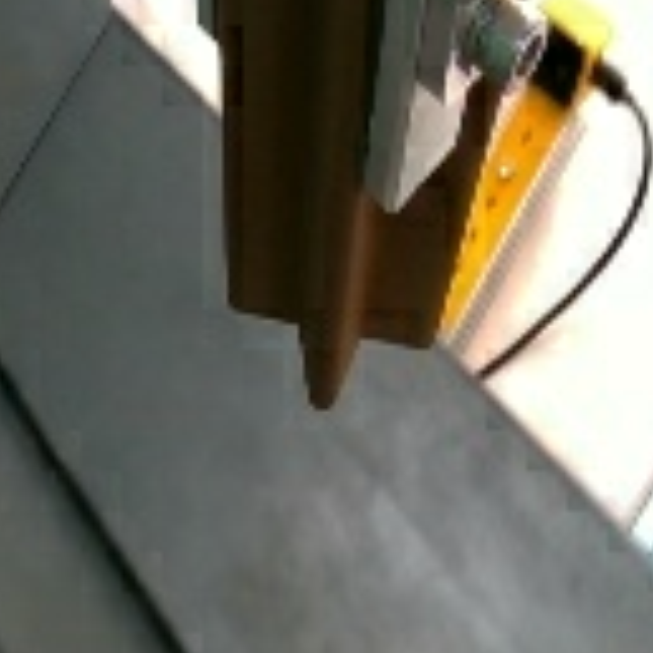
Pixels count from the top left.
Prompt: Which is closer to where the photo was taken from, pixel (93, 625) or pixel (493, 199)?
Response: pixel (93, 625)

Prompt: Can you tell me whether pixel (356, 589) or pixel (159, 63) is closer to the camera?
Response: Closer: pixel (356, 589)

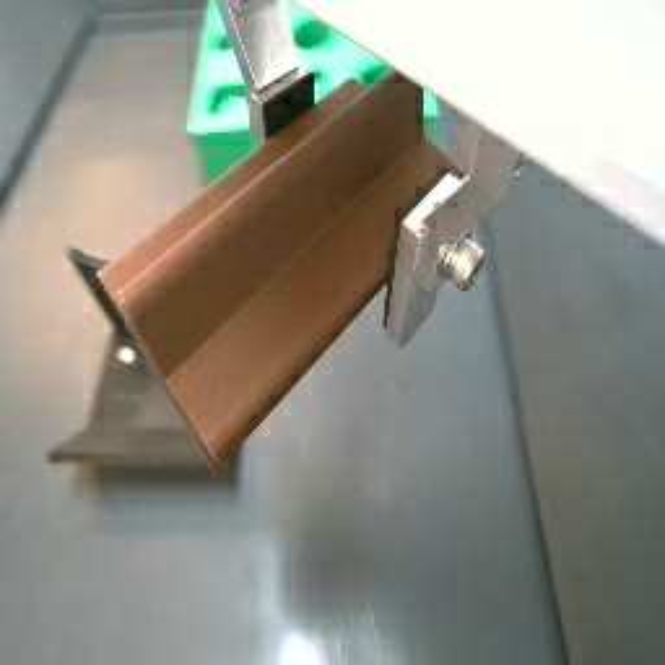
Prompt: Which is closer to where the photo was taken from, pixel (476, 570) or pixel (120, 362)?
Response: pixel (476, 570)

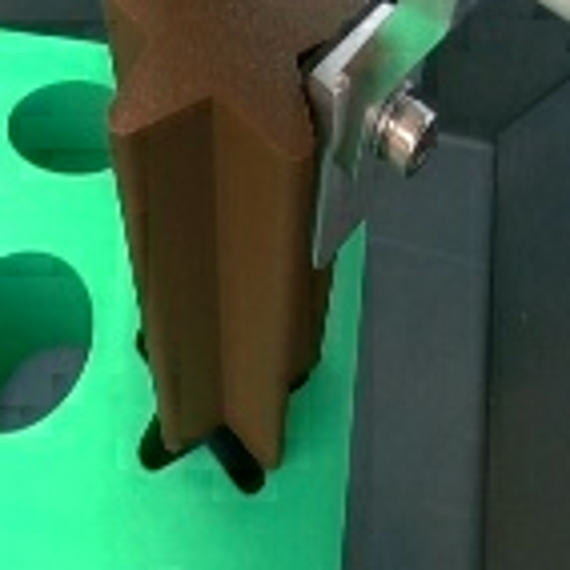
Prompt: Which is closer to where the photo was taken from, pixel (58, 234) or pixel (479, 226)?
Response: pixel (58, 234)

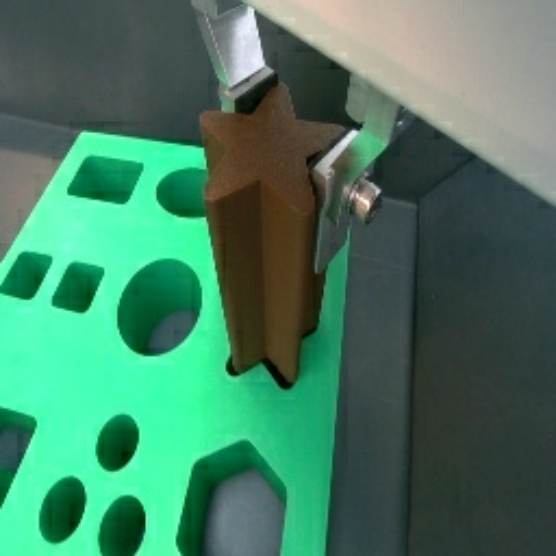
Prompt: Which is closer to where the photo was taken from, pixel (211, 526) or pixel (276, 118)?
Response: pixel (276, 118)

